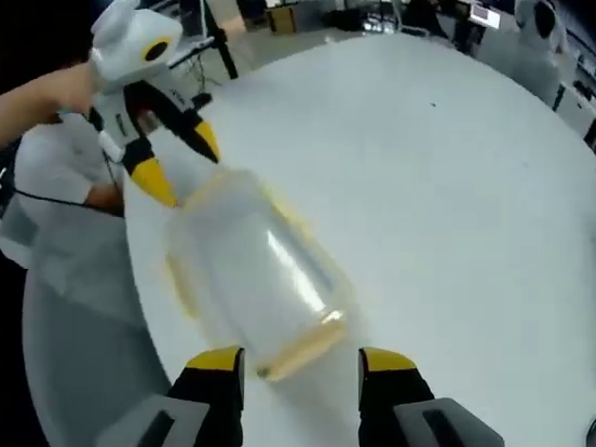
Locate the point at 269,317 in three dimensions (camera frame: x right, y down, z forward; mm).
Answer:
(-29, 95, 216)

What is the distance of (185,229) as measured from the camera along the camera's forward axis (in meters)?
0.299

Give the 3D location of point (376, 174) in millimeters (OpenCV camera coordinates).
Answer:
(101, -65, 282)

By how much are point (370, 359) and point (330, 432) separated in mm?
146

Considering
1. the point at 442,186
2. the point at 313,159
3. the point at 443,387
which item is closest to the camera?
the point at 443,387

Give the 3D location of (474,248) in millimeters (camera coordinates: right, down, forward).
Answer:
(203, 25, 205)

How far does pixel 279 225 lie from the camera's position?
0.885 ft

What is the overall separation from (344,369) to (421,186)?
232 millimetres

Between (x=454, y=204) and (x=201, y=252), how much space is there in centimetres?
32.6

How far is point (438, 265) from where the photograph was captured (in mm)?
207

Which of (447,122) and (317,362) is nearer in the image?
(317,362)

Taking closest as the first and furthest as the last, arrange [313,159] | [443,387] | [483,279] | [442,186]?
1. [443,387]
2. [483,279]
3. [442,186]
4. [313,159]

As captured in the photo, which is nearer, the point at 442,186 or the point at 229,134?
the point at 442,186

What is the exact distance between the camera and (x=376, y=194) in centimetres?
26.6

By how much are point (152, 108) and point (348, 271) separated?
27.5cm

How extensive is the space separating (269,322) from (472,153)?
1.242 feet

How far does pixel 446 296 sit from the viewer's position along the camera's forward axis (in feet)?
0.620

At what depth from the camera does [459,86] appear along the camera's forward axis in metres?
0.388

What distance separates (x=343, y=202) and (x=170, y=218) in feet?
0.849

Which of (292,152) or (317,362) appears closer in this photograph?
(317,362)

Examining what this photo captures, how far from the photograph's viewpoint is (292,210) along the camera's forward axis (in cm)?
27.7

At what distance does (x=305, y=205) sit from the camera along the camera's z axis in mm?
277

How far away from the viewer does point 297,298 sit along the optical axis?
221 mm
